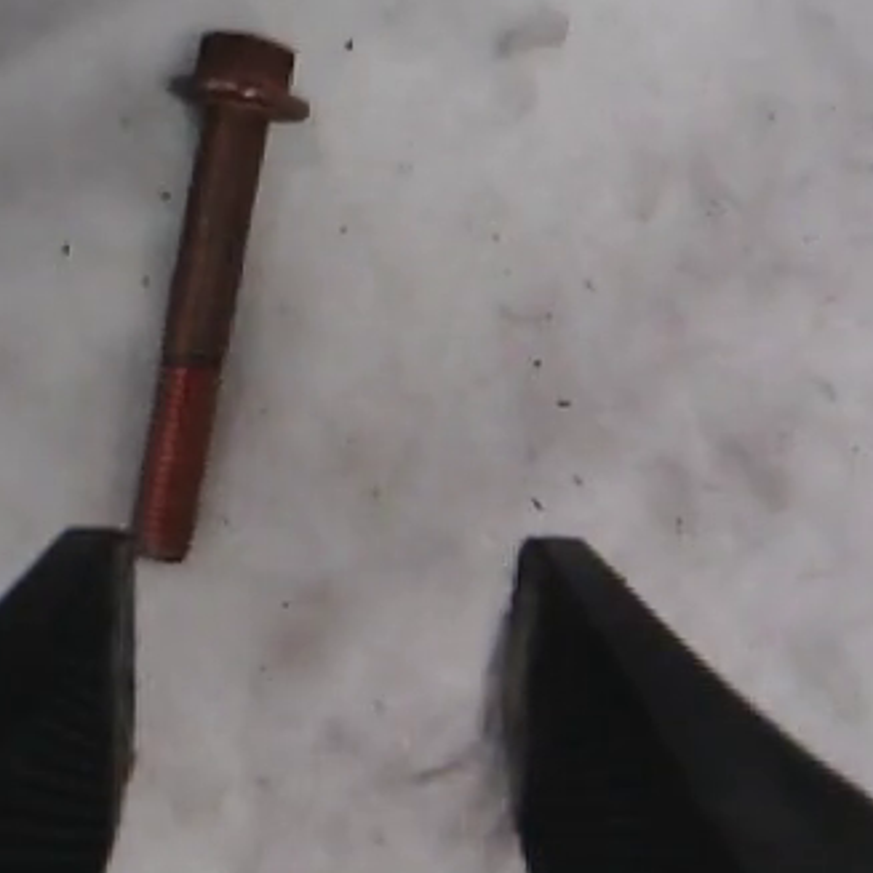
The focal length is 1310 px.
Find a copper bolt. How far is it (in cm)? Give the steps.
Location: (241, 78)
Edges: (139, 483), (260, 37)
Size in pixels = √((260 − 139)² + (483 − 37)²) = 462 px
Actual size ≈ 6.5 cm
Depth = focal length × actual size / size in pixels = 1310 × 6.5 / 462 = 18.4 cm
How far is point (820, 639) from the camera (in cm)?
23.5
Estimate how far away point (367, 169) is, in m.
0.209
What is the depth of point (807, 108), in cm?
24.1
